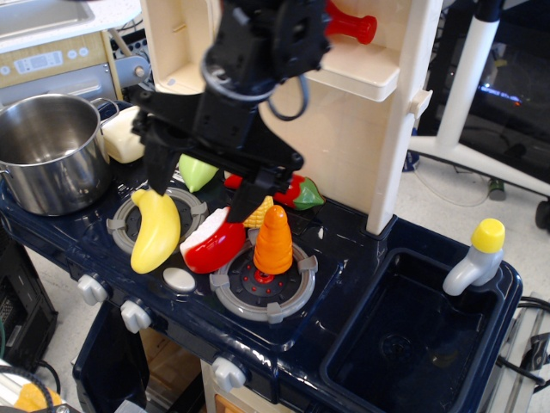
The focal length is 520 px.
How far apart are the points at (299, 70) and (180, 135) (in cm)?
9.1
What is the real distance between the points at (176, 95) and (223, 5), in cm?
7.8
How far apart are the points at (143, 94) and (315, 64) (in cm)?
10.0
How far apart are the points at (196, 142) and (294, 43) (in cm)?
10.1
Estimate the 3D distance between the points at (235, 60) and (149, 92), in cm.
7.3
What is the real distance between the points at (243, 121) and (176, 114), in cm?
4.4
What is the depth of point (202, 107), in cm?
27.2
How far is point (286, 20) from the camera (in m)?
0.213
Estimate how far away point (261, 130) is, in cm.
30.4
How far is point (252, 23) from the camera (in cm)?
22.7
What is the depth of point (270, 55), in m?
0.241
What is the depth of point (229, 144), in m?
0.288
